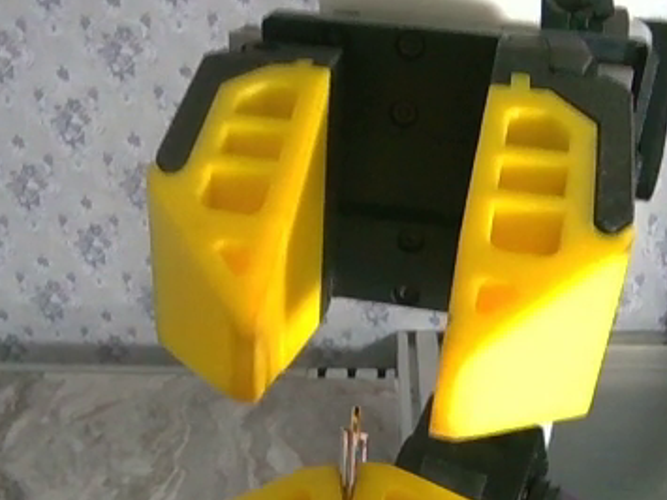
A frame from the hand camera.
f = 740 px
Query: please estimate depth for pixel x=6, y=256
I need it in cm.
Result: 76.8 cm.
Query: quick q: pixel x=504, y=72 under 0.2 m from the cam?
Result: Yes.
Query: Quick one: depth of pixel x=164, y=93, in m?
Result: 0.680 m.
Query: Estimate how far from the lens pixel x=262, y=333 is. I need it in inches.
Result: 4.1 in.
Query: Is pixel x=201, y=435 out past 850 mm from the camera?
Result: No.
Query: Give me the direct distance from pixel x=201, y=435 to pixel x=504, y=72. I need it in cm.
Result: 54.9 cm.
